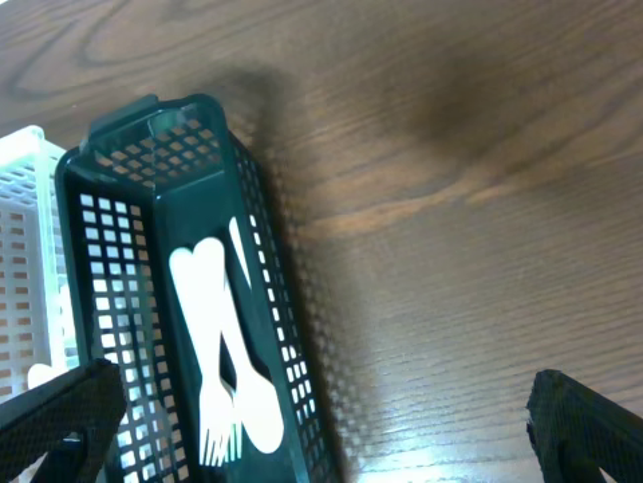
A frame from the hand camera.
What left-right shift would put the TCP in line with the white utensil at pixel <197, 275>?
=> 9.5 cm left
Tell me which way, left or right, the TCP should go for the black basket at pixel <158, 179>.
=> left
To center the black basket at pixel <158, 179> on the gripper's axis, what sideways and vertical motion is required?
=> 12.8 cm left, 2.5 cm down
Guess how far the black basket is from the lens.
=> about 33.3 cm
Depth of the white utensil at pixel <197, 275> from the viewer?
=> about 32.4 cm
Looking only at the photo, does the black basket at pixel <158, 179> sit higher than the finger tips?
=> yes
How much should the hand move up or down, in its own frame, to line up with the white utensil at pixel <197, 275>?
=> 8.8 cm down
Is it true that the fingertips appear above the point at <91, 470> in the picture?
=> yes
